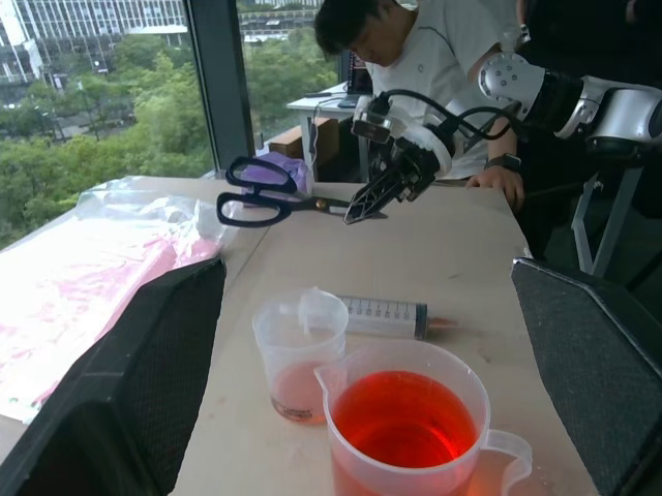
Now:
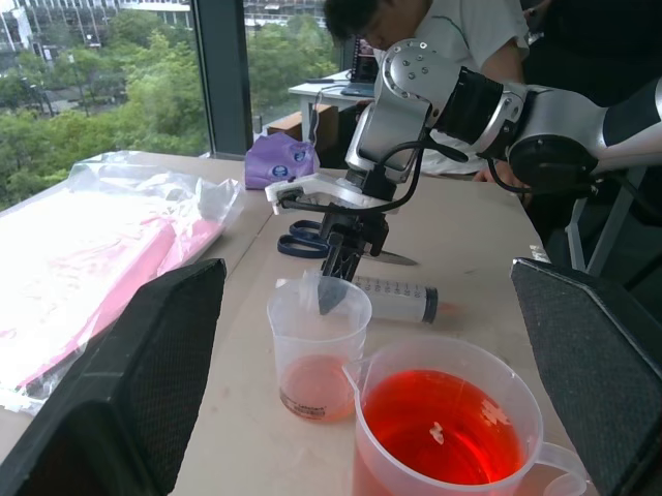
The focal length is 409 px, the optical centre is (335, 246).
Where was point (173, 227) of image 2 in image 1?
[174, 248]
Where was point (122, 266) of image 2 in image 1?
[127, 286]
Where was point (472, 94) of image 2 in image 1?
moved
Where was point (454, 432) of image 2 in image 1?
[429, 427]
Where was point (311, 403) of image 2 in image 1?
[300, 406]
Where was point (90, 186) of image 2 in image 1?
[96, 213]
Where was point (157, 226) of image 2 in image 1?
[159, 248]
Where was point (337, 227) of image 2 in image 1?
moved
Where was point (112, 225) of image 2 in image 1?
[117, 249]
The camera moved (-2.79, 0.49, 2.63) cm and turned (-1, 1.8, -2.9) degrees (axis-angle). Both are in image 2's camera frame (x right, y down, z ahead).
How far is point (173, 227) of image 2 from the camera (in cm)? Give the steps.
Match in image 1: (174, 248)
Lens distortion: small
Corrected for the turn = (174, 248) rotated by (1, -1.8, 2.9) degrees = (159, 232)
Disparity in x = 159 − 173 = -14 px
Pixels from centre = 159 − 335 = -176 px
Depth = (focal length × move right − pixels from centre × move ahead) / disparity = (409 × (-2.79) − (-176) × 2.63) / (-14) = (-1141.11 − (-462.88)) / (-14) = -678.23 / (-14) = 48.4 cm
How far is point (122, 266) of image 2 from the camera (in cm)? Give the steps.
Match in image 1: (127, 286)
Lens distortion: small
Corrected for the turn = (127, 286) rotated by (1, -1.8, 2.9) degrees = (109, 268)
Disparity in x = 109 − 122 = -13 px
Pixels from centre = 109 − 335 = -226 px
Depth = (focal length × move right − pixels from centre × move ahead) / disparity = (409 × (-2.79) − (-226) × 2.63) / (-13) = (-1141.11 − (-594.38)) / (-13) = -546.73 / (-13) = 42.1 cm
